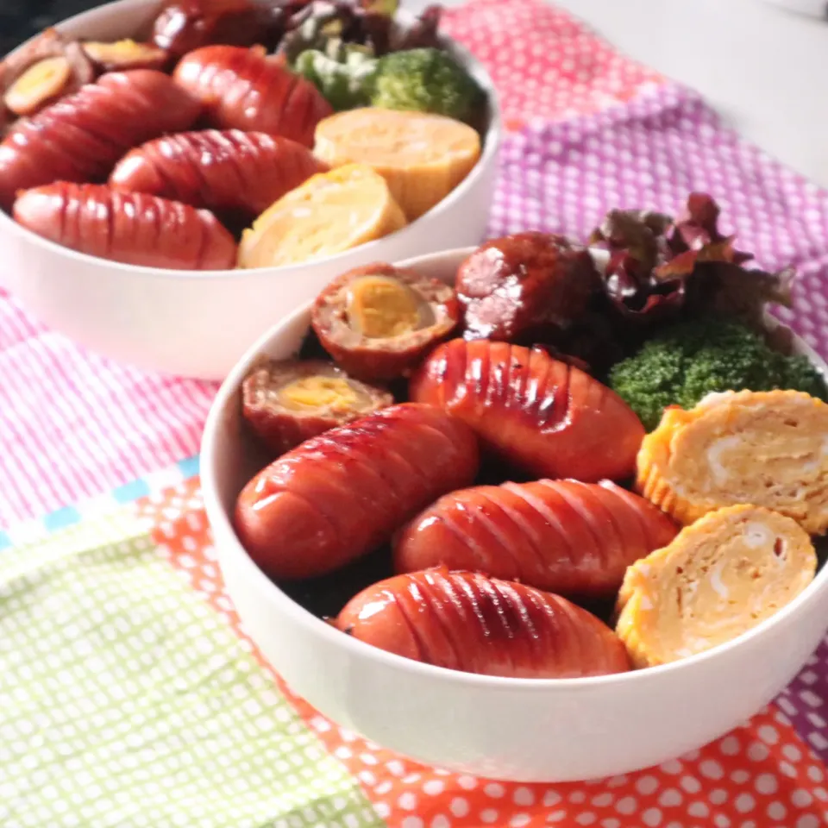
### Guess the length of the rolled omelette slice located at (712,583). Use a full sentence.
Tip to tip, the rolled omelette slice located at (712,583) measures about 5.0 centimetres.

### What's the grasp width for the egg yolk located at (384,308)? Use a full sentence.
In reality, the egg yolk located at (384,308) is 2.1 centimetres wide.

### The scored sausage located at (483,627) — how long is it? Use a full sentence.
Judging from the image, the scored sausage located at (483,627) is about 6.4 centimetres long.

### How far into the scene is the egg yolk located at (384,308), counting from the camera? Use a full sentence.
From the viewpoint of this photo, the egg yolk located at (384,308) is 47.5 centimetres away.

